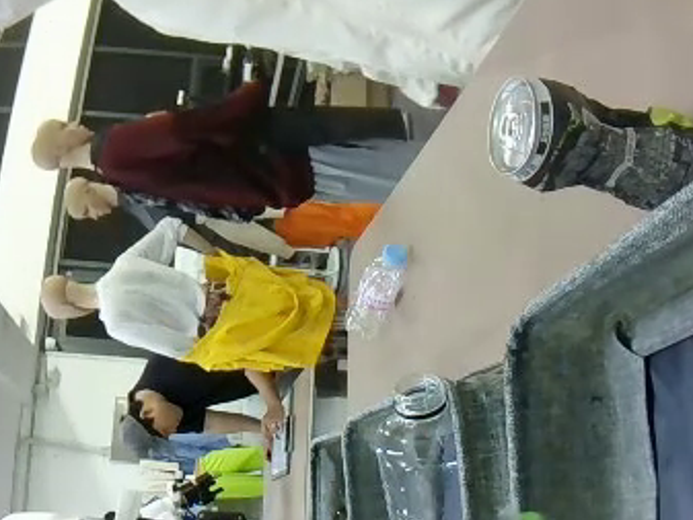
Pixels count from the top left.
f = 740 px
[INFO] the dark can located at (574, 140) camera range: 0.38 metres
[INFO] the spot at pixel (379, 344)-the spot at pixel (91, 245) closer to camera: the spot at pixel (379, 344)
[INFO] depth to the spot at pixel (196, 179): 2.23 metres
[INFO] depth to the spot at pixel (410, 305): 0.97 metres
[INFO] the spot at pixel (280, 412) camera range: 3.02 metres
